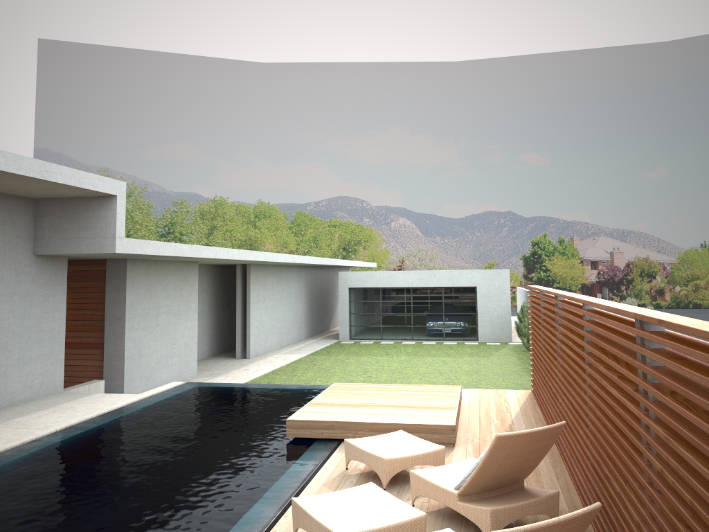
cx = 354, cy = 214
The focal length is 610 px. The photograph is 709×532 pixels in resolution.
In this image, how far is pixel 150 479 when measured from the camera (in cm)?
598

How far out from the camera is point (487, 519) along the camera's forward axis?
4.36m

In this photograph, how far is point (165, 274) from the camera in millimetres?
14193

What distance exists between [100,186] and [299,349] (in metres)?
13.5

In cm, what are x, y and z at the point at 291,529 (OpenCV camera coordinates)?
(-49, 244, 474)

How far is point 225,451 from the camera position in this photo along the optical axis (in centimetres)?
689

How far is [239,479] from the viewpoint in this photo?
593 cm

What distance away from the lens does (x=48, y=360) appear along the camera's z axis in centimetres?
1029

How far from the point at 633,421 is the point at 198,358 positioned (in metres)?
17.2

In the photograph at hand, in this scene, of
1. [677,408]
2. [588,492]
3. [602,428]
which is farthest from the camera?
[588,492]

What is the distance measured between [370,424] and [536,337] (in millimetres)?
3507

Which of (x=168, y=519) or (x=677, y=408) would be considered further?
(x=168, y=519)

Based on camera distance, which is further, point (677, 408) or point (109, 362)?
point (109, 362)

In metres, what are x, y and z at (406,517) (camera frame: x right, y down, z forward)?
(0.36, 2.09, 4.23)

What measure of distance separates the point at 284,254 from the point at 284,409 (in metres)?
9.36

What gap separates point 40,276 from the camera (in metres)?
10.2

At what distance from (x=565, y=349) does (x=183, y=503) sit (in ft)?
12.4

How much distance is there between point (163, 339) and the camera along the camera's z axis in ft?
46.0

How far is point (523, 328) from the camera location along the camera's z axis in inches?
812

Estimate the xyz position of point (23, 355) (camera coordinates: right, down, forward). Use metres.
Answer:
(-5.26, 2.23, 9.73)

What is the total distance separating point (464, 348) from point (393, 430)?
15.0m

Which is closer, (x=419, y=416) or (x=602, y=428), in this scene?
(x=602, y=428)

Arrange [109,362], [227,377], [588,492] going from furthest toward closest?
[227,377], [109,362], [588,492]
